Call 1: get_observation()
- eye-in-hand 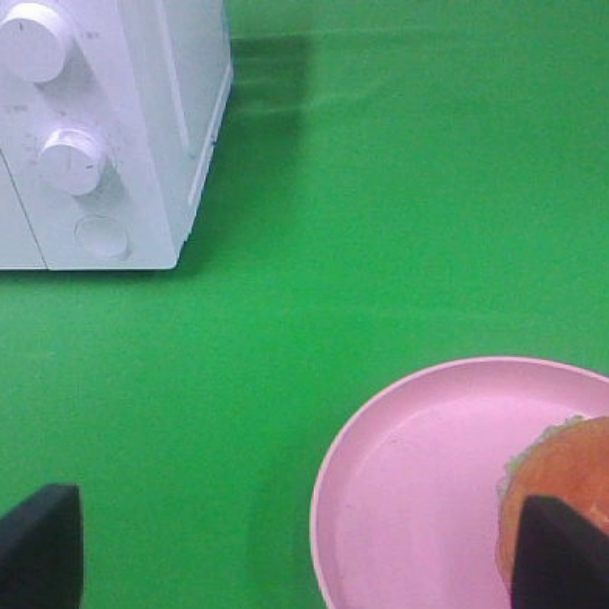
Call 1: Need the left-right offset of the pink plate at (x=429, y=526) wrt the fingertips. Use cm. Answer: Right by 6.7 cm
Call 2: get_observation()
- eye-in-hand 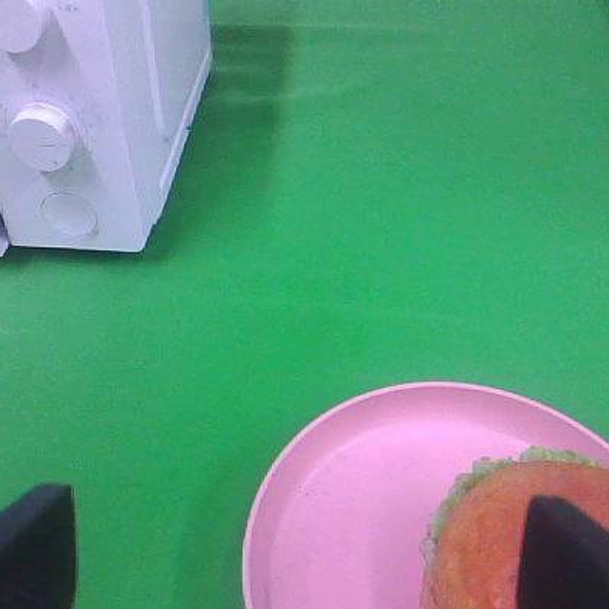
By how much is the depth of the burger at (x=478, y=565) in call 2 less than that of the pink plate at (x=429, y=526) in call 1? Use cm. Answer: 11.2 cm
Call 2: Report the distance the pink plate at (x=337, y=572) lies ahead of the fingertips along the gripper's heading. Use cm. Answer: About 19.5 cm
